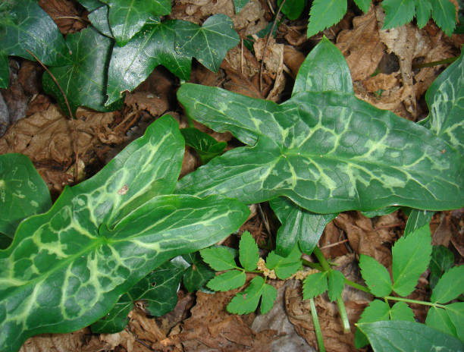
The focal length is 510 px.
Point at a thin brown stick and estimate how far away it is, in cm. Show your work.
Position in the image: (70, 116)
Edge pixels: (26, 49), (76, 181)
Size in the image = sqrt((76 - 26)^2 + (181 - 49)^2) = 141 px
Real size ≈ 8.7 cm
Distance = focal length * real size / size in the image = 510 * 8.7 / 141 = 31.5 cm
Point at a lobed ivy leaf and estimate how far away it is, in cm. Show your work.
Position in the image: (150, 295)
Edge pixels: (94, 332), (183, 268)
Size in the image = sqrt((183 - 94)^2 + (332 - 268)^2) = 110 px
Real size ≈ 6.7 cm
Distance = focal length * real size / size in the image = 510 * 6.7 / 110 = 31.1 cm
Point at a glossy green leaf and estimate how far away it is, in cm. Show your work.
Position in the image: (447, 106)
Edge pixels: (444, 153), (461, 53)
Size in the image = sqrt((461 - 444)^2 + (153 - 53)^2) = 101 px
Real size ≈ 5.7 cm
Distance = focal length * real size / size in the image = 510 * 5.7 / 101 = 28.8 cm
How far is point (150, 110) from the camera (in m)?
0.352
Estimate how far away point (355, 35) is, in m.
0.348
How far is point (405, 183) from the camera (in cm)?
26.8
